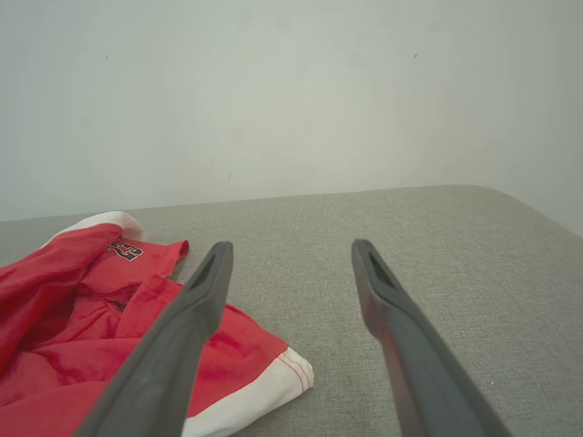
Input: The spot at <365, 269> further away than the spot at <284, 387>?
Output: no
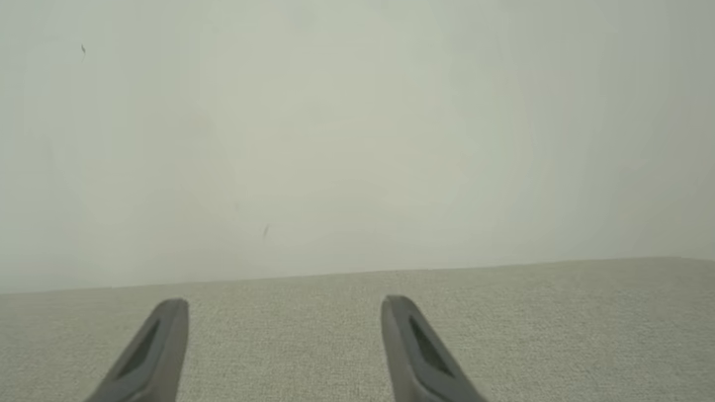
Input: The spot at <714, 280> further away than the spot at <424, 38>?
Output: no
